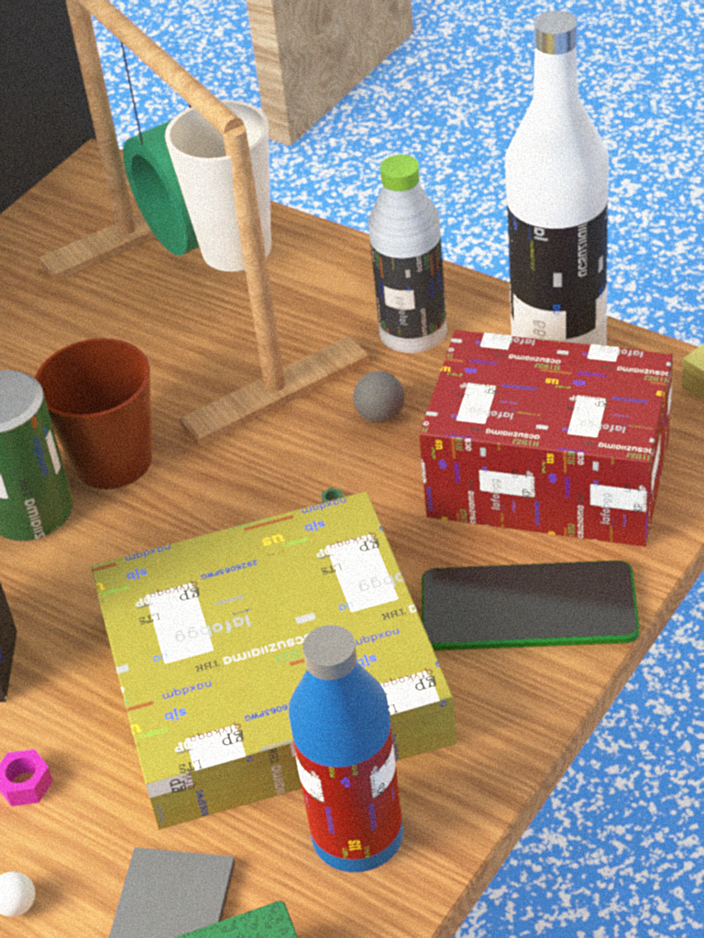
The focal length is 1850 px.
Q: Is pixel column 645, row 457 less than 0.6 m out from the lens?
A: No.
Q: Please compare the ball at column 379, row 397 and the bottle at column 346, row 756 and say which is nearer to the camera.
A: The bottle.
Q: How far is the cup at column 217, row 180 from me, looking through this camera? A rough figure will do.
A: 1.3 m.
Q: Looking at this photo, what's the depth of pixel column 327, row 809? A rough figure will do.
A: 1.1 m.
Q: Depth estimate for the box at column 243, row 652, please. A rough figure will do.
A: 1.2 m.
